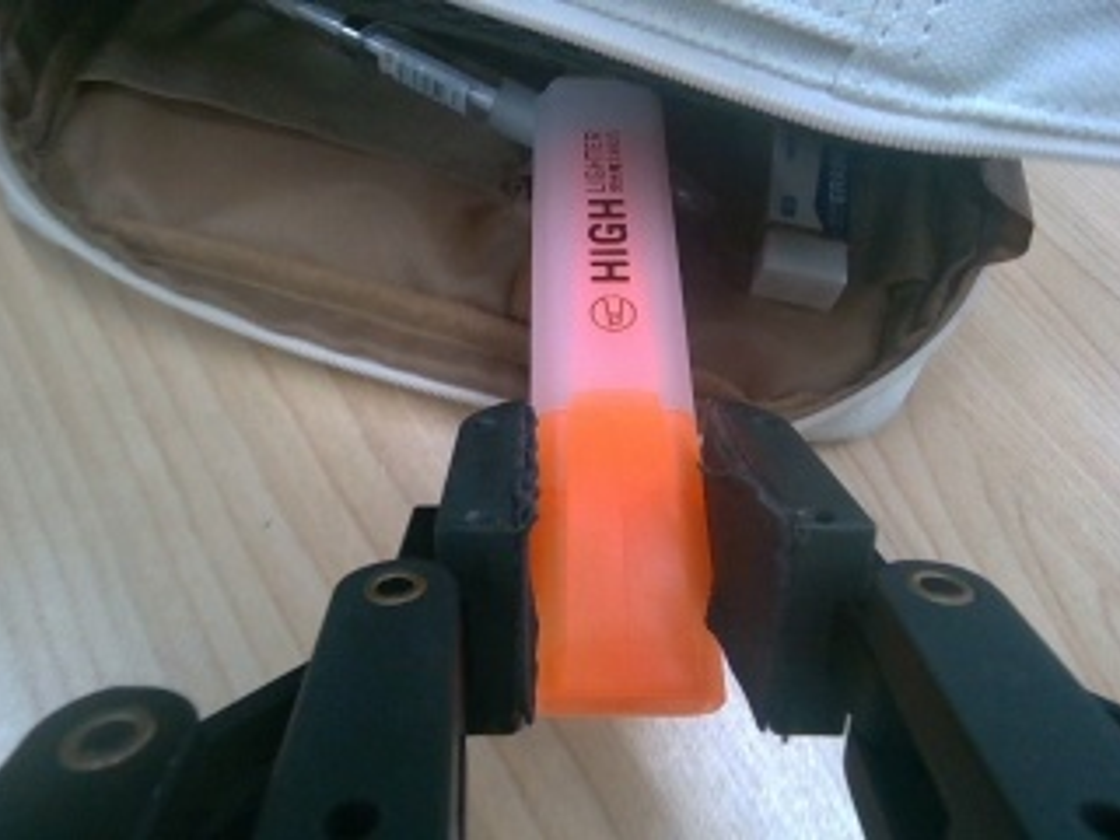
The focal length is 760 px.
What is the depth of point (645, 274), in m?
0.105
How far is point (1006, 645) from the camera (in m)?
0.060
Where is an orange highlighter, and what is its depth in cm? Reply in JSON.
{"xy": [621, 568], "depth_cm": 8.2}
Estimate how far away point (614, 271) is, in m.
0.105
